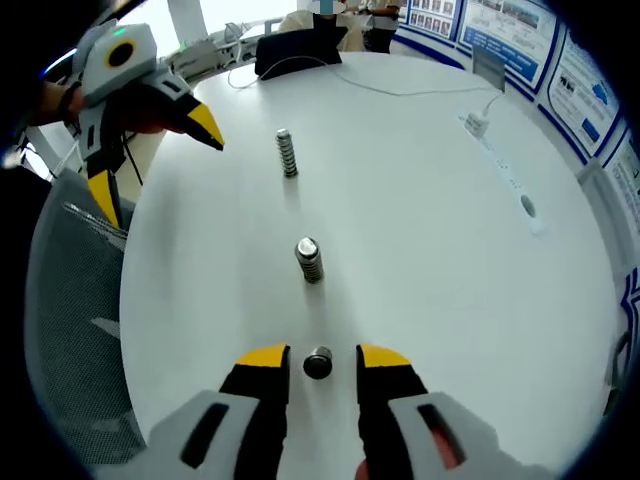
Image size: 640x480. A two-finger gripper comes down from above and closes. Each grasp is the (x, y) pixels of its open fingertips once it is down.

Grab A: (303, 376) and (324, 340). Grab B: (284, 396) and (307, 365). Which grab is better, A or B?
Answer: A

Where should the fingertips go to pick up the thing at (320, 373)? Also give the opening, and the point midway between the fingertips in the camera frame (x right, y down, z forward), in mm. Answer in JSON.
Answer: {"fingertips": [[306, 382], [332, 339]], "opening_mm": 35, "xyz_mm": [-3, 74, 123]}

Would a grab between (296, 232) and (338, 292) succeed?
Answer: Yes

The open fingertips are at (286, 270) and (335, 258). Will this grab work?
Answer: Yes

